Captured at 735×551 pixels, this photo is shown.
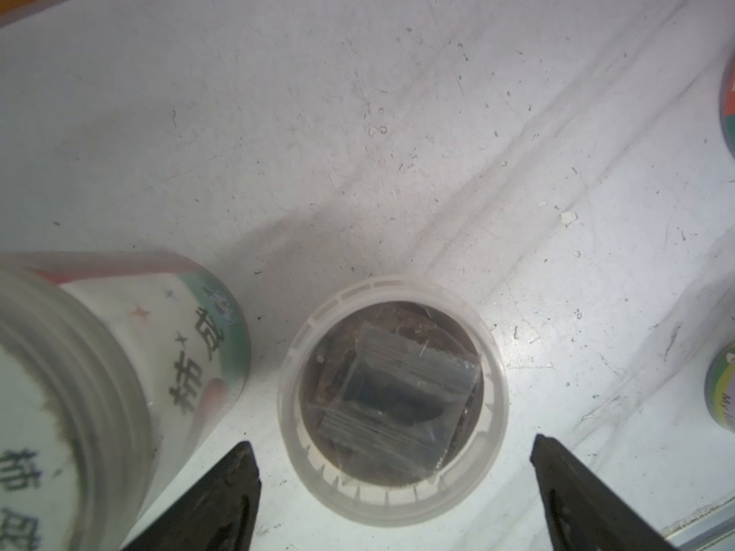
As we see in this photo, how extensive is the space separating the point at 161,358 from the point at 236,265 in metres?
0.063

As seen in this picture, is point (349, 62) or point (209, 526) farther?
point (349, 62)

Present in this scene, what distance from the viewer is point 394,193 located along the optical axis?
0.142 metres

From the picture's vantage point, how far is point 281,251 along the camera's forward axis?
143 millimetres

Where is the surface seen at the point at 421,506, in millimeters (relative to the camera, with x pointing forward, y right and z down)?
(93, 17, 66)

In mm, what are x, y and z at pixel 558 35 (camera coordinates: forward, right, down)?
(137, 89, -104)

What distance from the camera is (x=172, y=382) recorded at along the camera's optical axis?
87 mm

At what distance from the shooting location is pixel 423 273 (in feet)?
0.480

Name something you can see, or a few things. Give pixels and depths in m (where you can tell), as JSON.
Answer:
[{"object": "tall labelled jar", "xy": [76, 381], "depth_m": 0.064}, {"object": "clear-lidded tub", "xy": [391, 401]}]

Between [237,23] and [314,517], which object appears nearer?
[237,23]

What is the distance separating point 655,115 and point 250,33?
0.628 ft

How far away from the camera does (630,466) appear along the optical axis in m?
0.162

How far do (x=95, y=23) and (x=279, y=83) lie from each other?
71 millimetres

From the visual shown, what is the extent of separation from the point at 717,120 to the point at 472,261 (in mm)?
143

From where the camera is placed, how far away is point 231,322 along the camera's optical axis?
0.130m

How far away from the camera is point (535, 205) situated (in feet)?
0.475

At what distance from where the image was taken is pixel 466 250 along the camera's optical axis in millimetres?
146

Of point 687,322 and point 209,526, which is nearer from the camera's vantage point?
point 209,526
